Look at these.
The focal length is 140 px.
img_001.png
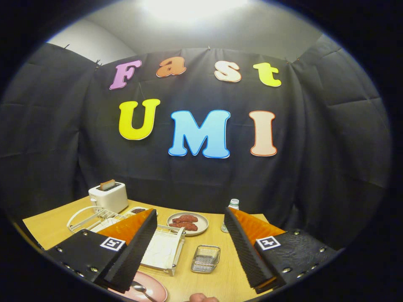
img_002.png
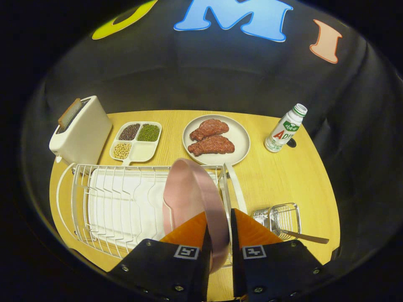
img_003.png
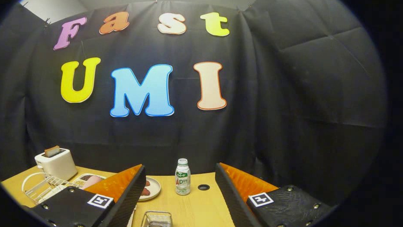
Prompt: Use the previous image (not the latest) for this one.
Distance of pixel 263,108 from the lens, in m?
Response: About 0.519 metres

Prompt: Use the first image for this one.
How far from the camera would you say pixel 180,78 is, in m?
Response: About 0.777 metres

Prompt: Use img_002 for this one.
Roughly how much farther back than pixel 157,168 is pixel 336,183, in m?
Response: About 0.222 metres

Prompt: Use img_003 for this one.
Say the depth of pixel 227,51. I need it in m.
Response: About 0.783 metres

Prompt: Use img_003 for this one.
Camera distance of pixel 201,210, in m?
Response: About 0.398 metres

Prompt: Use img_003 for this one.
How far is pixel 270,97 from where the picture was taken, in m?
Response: About 0.745 metres

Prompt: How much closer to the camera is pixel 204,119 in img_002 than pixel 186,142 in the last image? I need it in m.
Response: 0.278 metres

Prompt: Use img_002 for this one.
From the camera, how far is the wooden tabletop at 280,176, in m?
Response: About 0.357 metres

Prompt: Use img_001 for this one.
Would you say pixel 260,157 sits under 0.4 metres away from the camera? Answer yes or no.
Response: No

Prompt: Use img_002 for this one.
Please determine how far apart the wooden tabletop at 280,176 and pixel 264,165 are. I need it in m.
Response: About 0.065 metres

